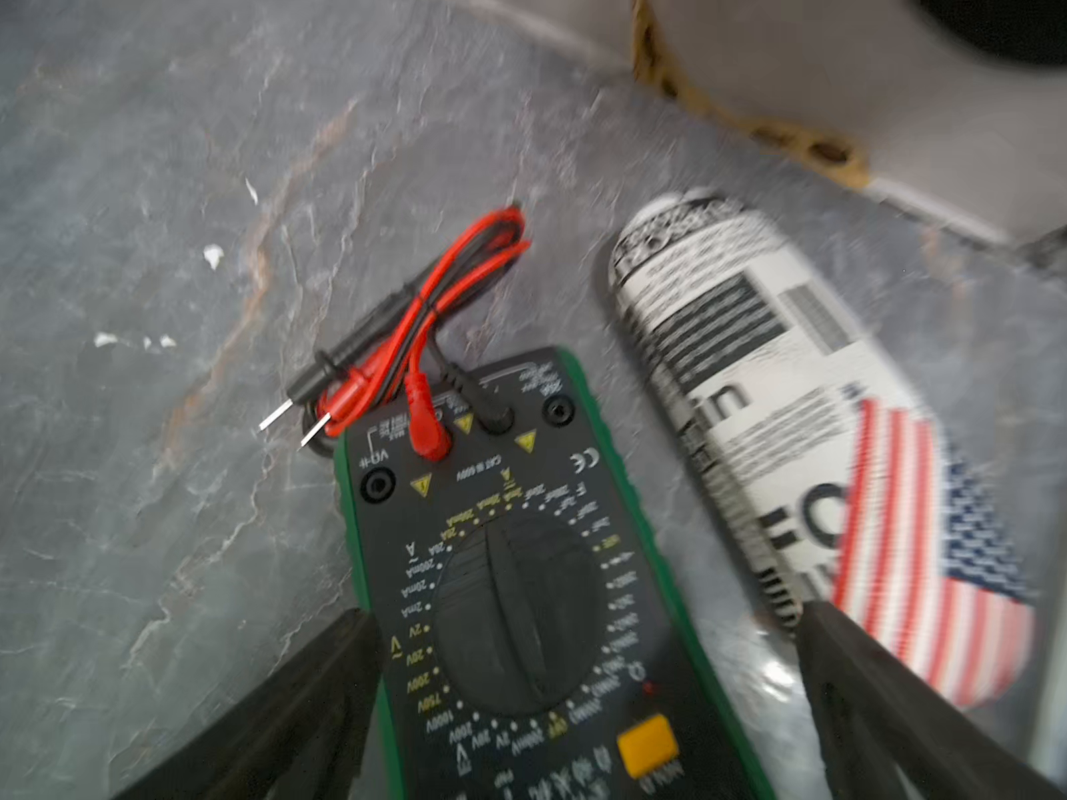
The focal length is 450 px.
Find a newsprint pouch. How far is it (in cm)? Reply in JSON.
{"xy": [766, 389], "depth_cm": 12.2}
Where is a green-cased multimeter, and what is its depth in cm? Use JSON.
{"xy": [523, 498], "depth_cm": 12.3}
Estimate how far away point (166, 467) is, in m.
0.15
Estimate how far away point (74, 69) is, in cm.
21.8
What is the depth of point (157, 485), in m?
0.14
